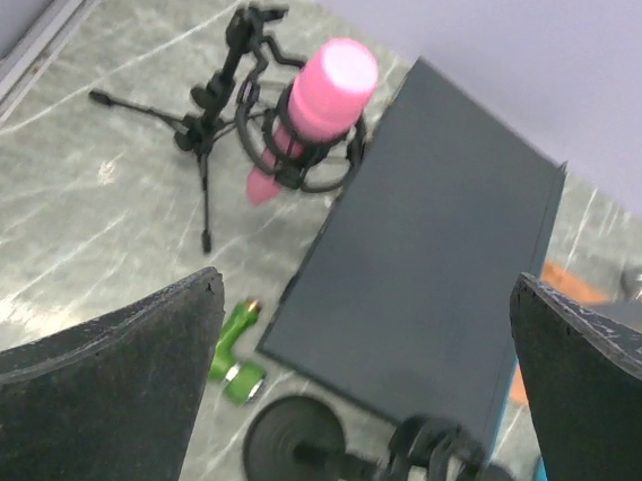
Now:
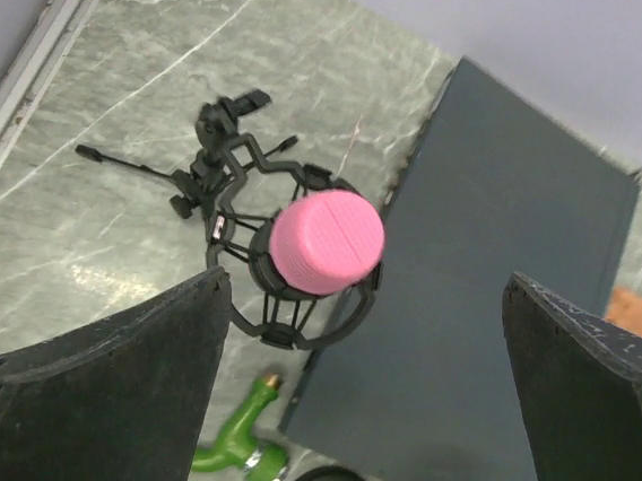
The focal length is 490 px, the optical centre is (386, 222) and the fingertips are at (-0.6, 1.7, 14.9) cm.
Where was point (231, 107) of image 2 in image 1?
[260, 14]
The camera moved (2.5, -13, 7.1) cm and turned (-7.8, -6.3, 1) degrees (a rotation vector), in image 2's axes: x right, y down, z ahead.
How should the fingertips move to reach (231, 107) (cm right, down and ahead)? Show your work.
Same point in image 1: (260, 14)
Lens distortion: small
Without the rotation = (260, 14) rotated by (7.8, 6.3, -1) degrees = (305, -62)
Parallax in y = -62 − 107 = -169 px
Pixels from centre = -62 − 222 = -284 px
Depth = (focal length × move down − pixels from centre × move ahead) ÷ parallax = (490 × (-13) − (-284) × 7.1) ÷ (-169) = (-6370 − (-2016.4)) ÷ (-169) = -4353.6 ÷ (-169) = 25.8 cm
Right of the camera = (x − centre x) × depth ÷ focal length = (231 − 386) × 25.8 ÷ 490 = -8.2 cm
Down from the camera = (y − centre y) × depth ÷ focal length = (107 − 222) × 25.8 ÷ 490 = -6.1 cm
Offset = (right, down, depth) − fingertips = (-8.2, -6.1, 25.8) − (-0.6, 1.7, 14.9) = (-7.6, -7.8, 10.9) cm
Between the fingers? no
